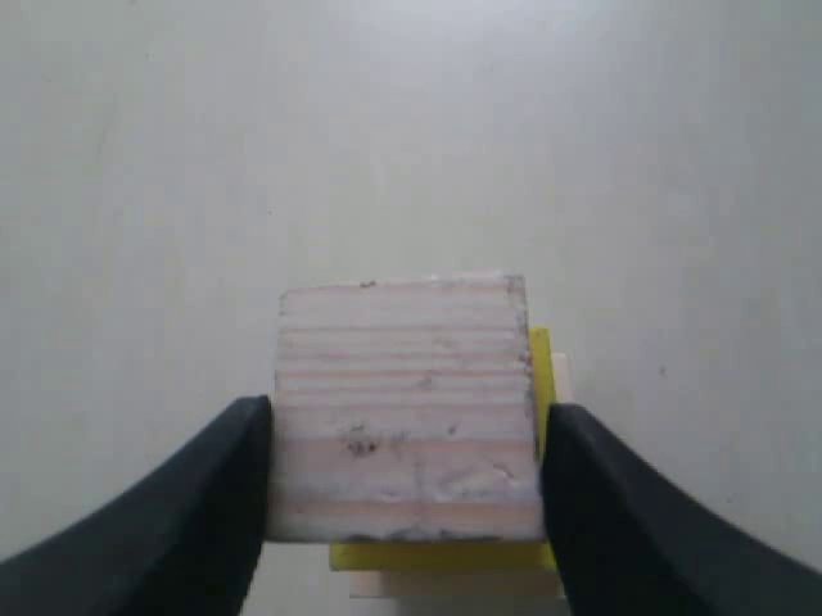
How far are the tips of the gripper jaws from the larger small wood cube seen at [406, 413]? Roughly is fine. -> I estimate 0.01 m.
